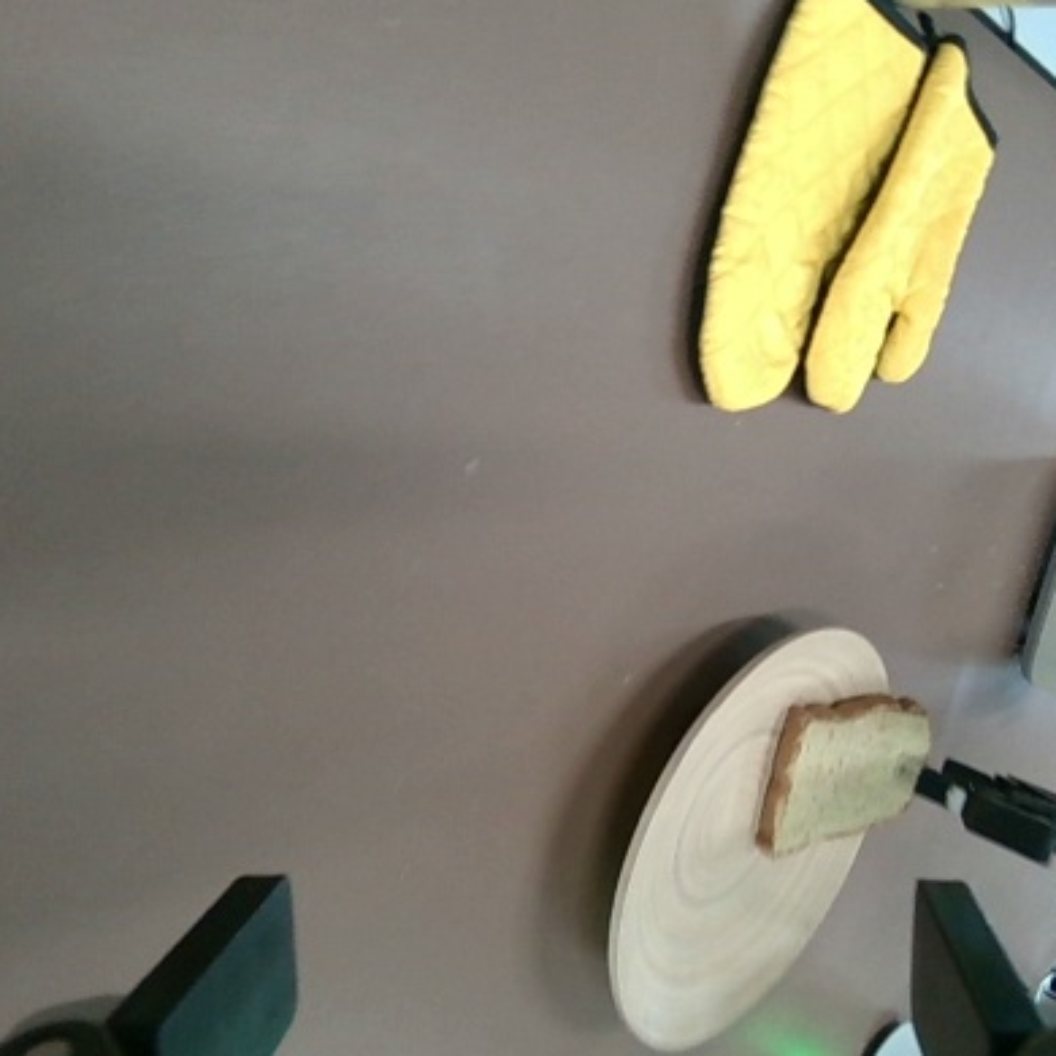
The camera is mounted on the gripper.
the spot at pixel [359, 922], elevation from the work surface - 0.0 cm
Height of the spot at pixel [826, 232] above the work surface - 1.7 cm
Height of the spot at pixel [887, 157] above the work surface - 2.0 cm
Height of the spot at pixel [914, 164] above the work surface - 3.3 cm
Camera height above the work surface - 35.8 cm
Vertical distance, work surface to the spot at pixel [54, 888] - 0.0 cm
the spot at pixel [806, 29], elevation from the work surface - 2.2 cm
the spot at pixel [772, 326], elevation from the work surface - 1.8 cm
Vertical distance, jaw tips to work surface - 27.0 cm
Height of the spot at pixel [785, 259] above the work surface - 1.6 cm
